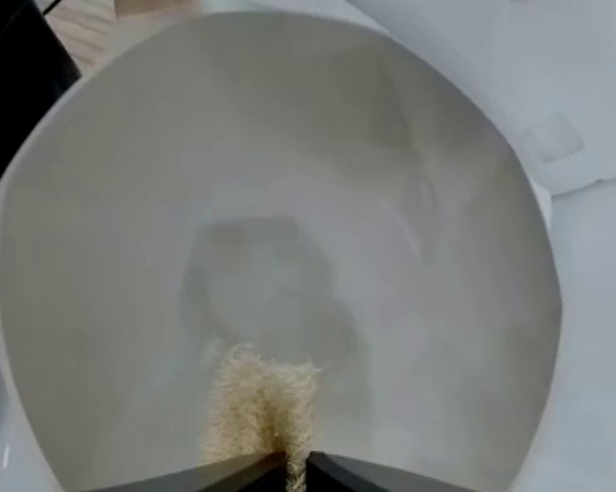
Farther one, the point at 208,306 or the point at 320,177?
=> the point at 320,177
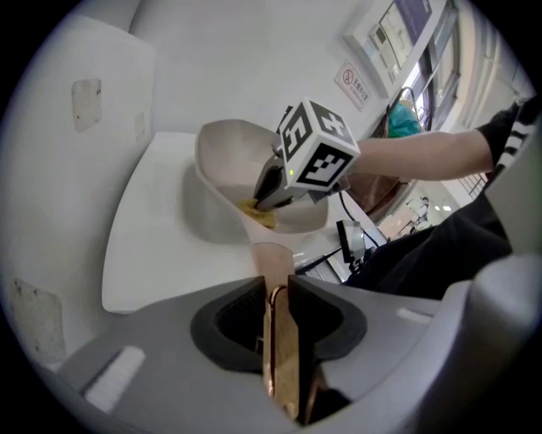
Farther one, the point at 217,219 or the point at 209,275?
=> the point at 217,219
